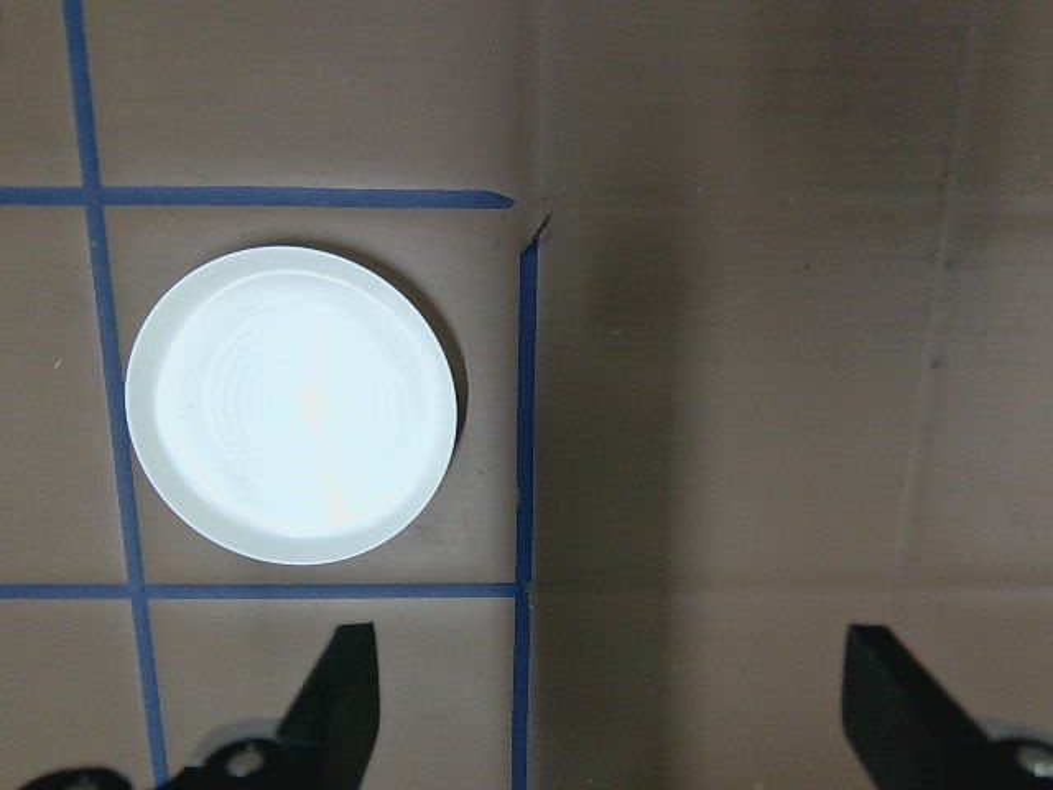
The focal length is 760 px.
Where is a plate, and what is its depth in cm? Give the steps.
Location: (293, 404)
Endpoints: (125, 406), (456, 406)
Span in the image = 456 − 125 = 331 px
Actual span ≈ 18.6 cm
Distance = focal length × actual span ÷ span in the image = 760 × 18.6 ÷ 331 = 42.7 cm
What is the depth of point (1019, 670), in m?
0.496
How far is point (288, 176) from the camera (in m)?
0.413
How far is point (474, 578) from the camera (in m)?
0.472
